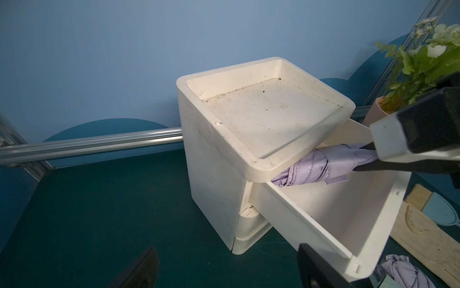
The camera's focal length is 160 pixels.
gripper advance to level with the folded lilac umbrella at pixel [321, 166]: 12.4 centimetres
the folded lilac umbrella at pixel [321, 166] sideways distance from gripper: right: 12.6 centimetres
